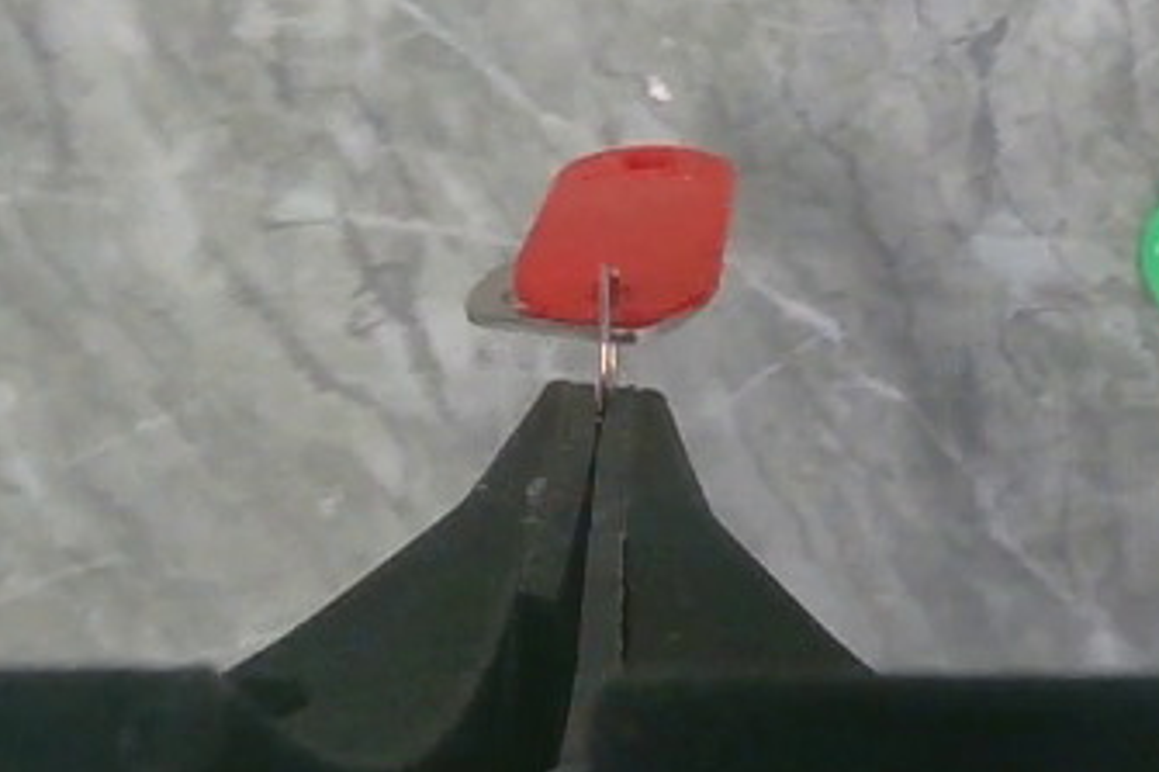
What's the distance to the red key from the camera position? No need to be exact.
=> 6 inches
